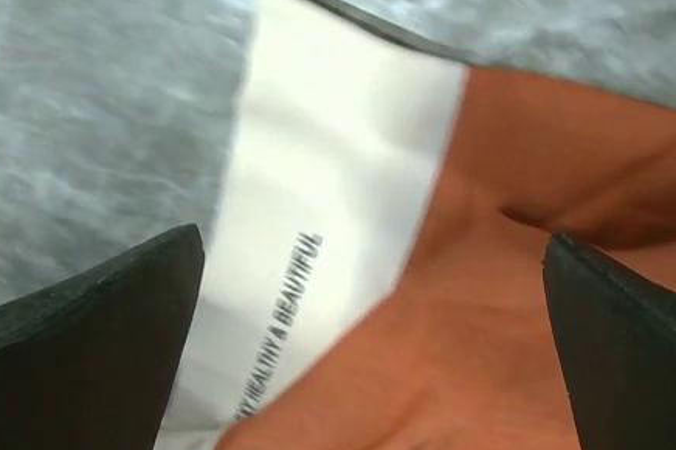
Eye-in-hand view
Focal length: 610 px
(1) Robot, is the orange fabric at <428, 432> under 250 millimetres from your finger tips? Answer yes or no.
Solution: yes
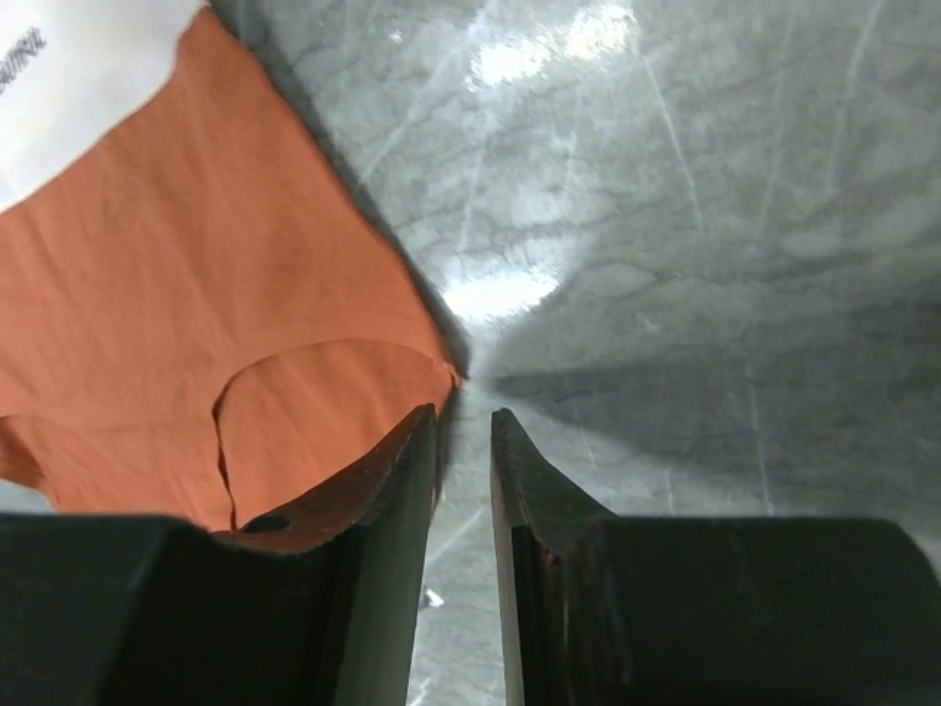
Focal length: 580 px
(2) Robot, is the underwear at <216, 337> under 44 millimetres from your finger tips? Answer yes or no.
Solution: no
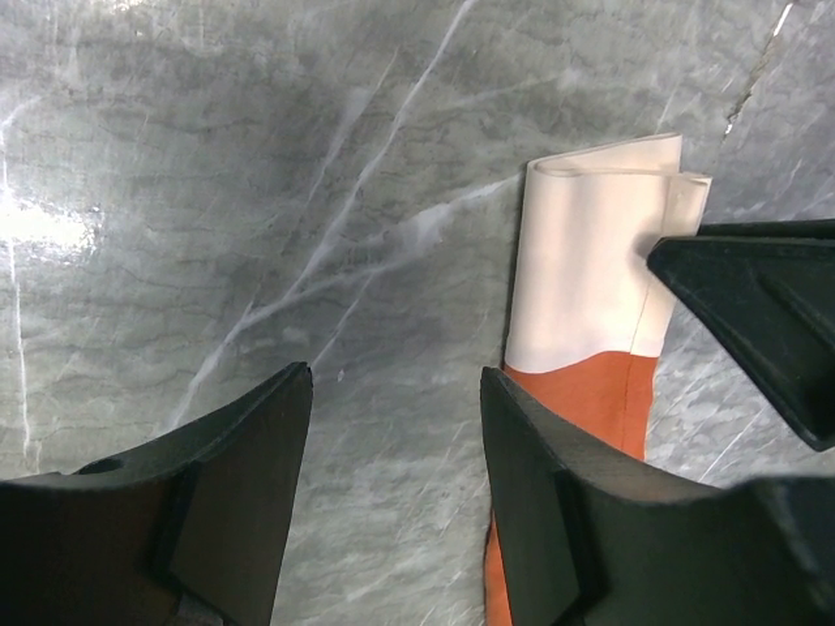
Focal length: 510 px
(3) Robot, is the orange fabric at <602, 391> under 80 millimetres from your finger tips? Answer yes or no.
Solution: no
